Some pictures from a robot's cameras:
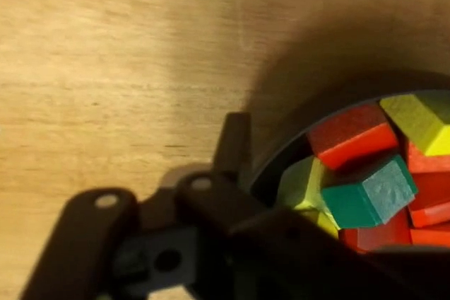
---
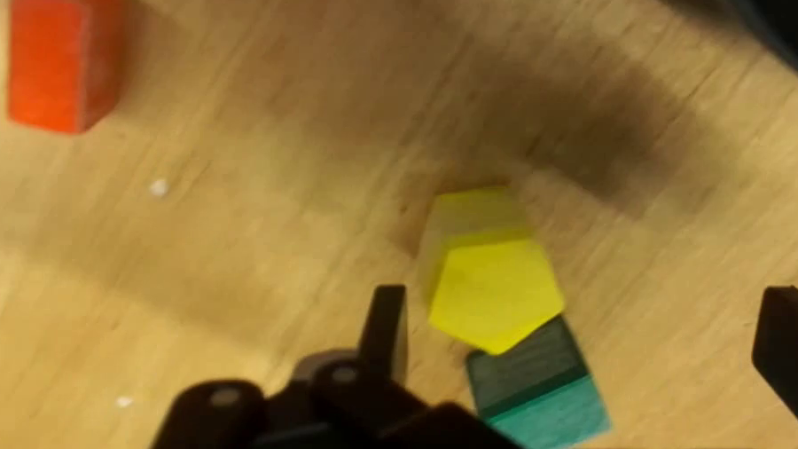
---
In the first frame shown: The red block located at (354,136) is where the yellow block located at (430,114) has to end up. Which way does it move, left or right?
left
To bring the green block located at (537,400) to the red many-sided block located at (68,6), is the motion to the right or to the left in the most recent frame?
left
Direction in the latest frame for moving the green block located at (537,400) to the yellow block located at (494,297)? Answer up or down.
up
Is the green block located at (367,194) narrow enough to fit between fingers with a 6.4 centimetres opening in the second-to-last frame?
Yes.
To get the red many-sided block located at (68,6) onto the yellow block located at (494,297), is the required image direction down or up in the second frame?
down
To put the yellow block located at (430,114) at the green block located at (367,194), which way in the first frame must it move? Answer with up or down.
down
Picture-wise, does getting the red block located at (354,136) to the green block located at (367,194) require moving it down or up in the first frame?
down
